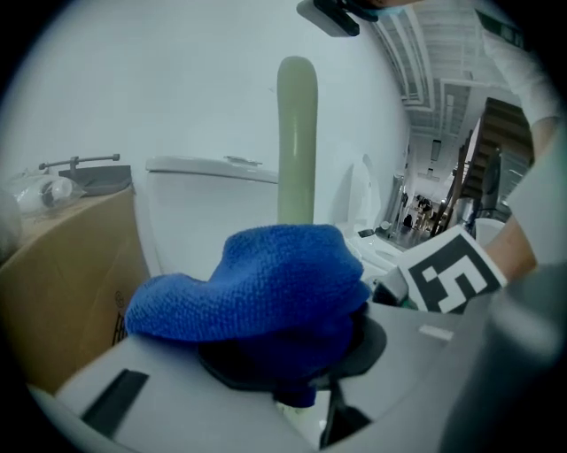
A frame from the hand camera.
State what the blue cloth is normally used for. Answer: Wiping and cleaning surfaces
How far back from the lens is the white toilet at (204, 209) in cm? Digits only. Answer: 22.8
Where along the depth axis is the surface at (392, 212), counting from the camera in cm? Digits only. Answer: 197.8
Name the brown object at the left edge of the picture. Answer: It is a cardboard box.
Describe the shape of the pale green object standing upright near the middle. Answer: Long and narrow with a rounded top
